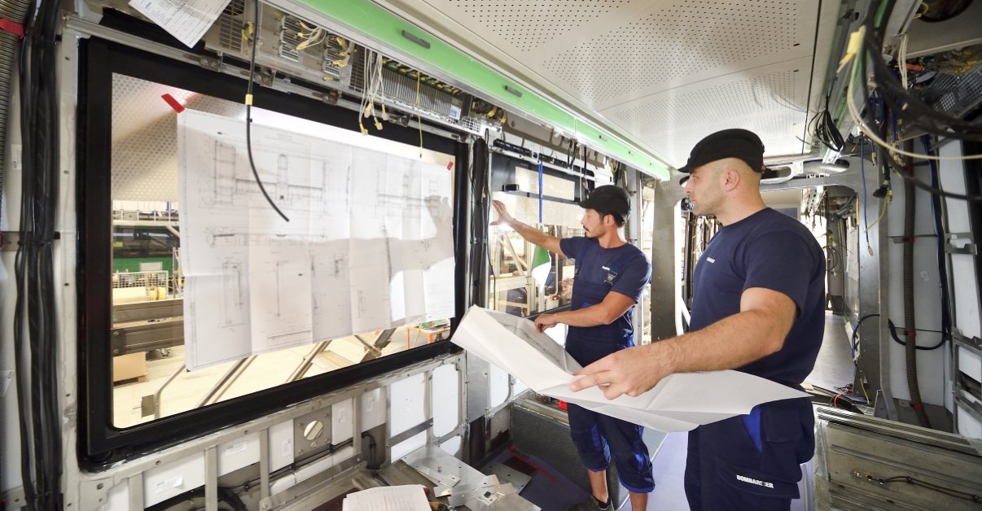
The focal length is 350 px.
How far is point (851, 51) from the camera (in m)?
0.854
